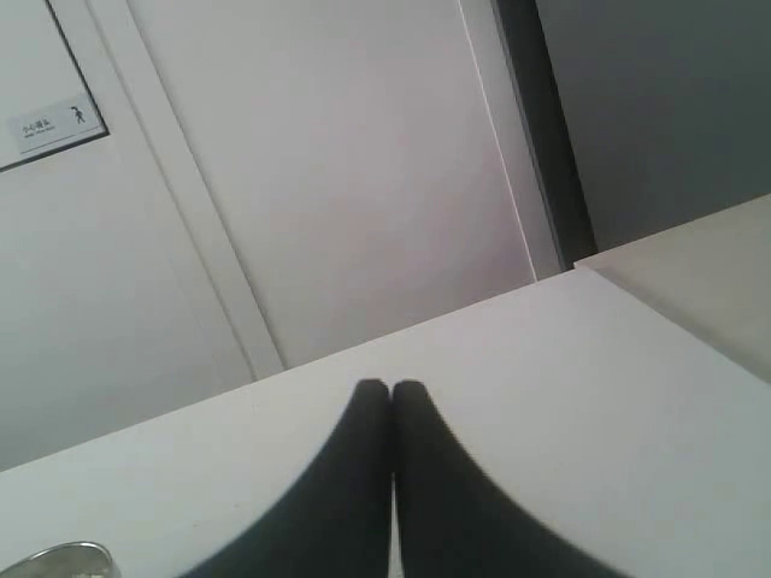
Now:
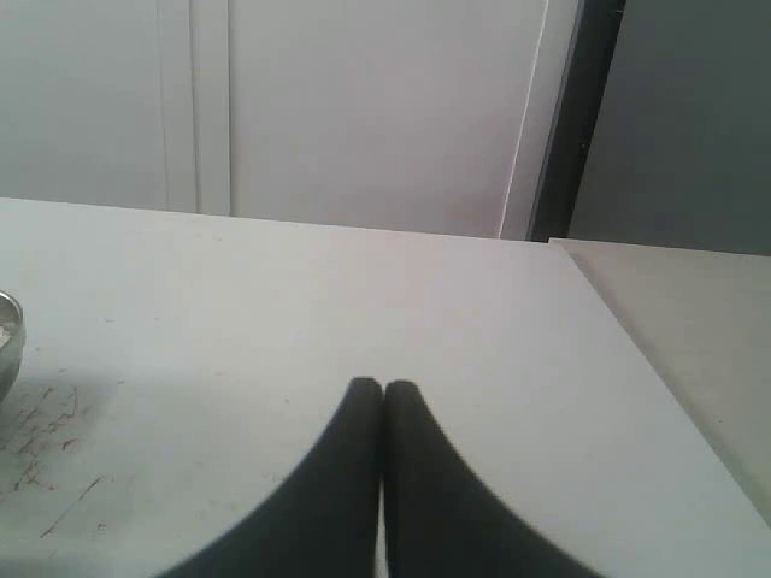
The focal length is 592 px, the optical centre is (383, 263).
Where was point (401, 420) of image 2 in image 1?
on the gripper
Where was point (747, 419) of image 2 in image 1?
out of view
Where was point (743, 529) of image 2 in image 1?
out of view
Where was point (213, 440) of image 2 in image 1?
out of view
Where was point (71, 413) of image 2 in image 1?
out of view
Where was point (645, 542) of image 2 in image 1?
out of view
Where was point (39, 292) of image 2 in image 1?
[130, 518]
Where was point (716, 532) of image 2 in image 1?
out of view
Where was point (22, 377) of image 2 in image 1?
out of view
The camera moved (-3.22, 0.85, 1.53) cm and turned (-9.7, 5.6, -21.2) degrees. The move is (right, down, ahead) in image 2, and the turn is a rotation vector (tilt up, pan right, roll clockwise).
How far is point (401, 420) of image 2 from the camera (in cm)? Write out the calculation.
Match in image 1: it moves with the camera, so can't triangulate
Depth by eye ≈ 10.4 cm
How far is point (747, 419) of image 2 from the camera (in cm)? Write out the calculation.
Match in image 1: out of view, so can't triangulate
Depth by eye ≈ 43.8 cm
